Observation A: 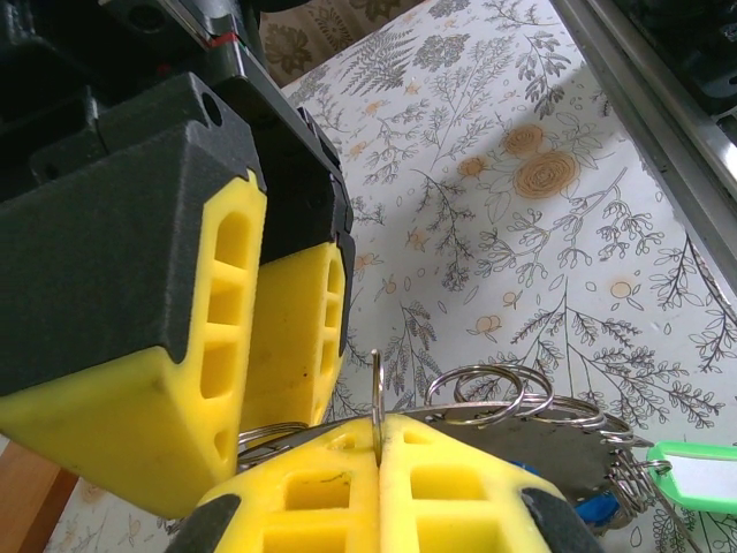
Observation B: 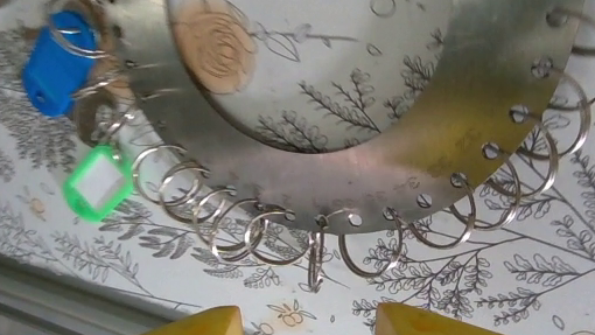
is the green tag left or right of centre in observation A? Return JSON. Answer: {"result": "right"}
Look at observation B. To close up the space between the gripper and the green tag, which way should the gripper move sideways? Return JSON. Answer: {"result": "left"}
